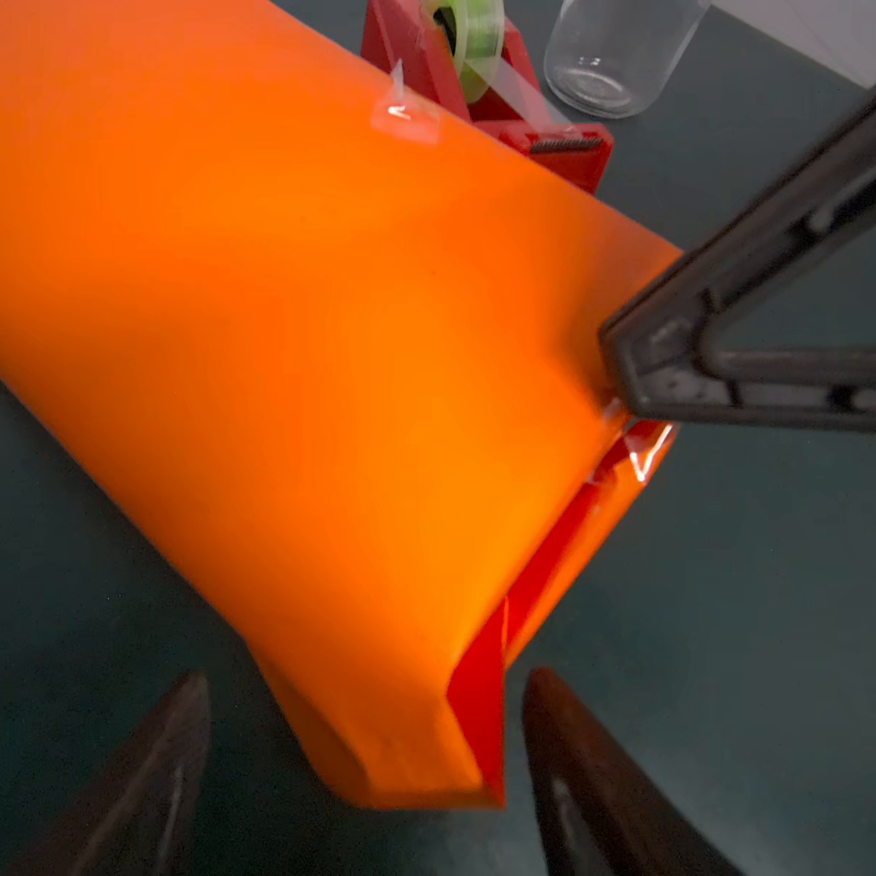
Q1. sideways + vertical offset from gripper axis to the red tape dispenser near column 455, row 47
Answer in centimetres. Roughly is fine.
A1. Right 4 centimetres, up 13 centimetres.

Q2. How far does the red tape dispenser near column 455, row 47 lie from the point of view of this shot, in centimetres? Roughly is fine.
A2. 21 centimetres.

